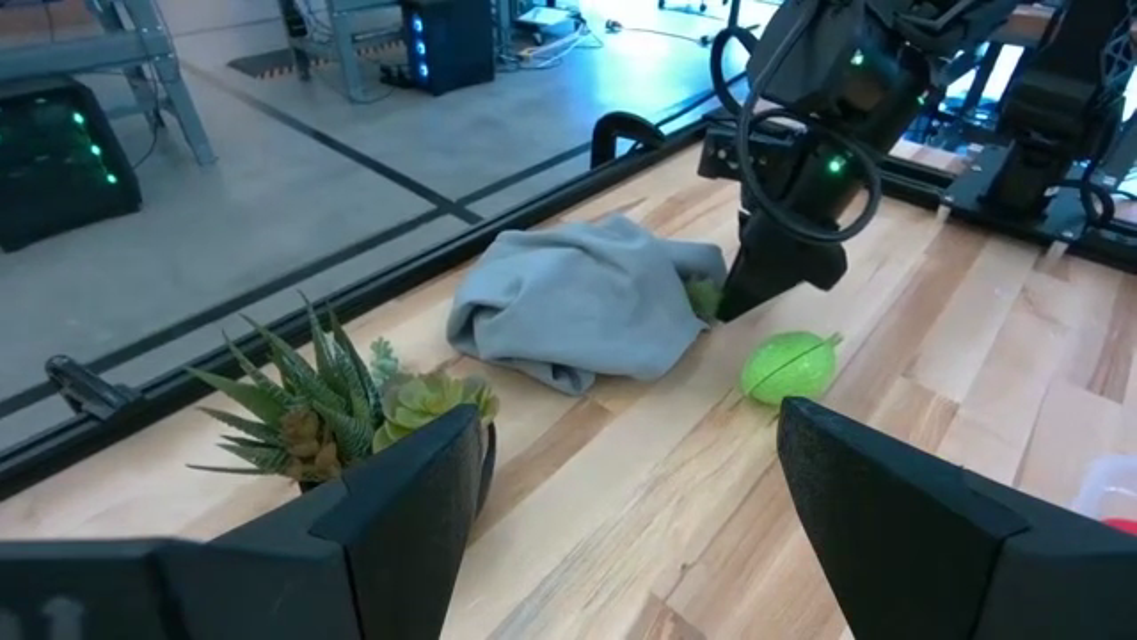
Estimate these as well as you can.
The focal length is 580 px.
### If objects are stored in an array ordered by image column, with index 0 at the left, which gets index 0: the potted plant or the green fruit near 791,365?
the potted plant

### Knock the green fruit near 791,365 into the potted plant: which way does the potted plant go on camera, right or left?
left

